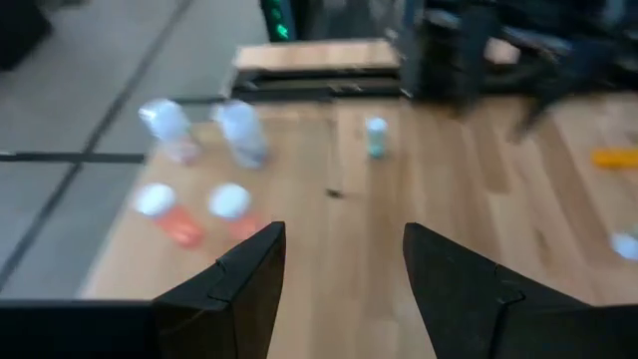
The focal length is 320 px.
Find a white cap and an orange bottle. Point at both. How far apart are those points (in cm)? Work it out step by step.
White cap: pixel (229, 202), depth ≈ 23.1 cm
Orange bottle: pixel (158, 205), depth ≈ 23.5 cm
Offset across the image ≈ 5.4 cm
Depth offset = 23.5 − 23.1 = 0.4 cm
Total distance = √(offset across the image² + depth offset²) = √(5.4² + 0.4²) = 5.4 cm
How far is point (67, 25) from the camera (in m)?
2.79
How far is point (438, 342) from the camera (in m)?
0.08
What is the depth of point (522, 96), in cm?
54.8
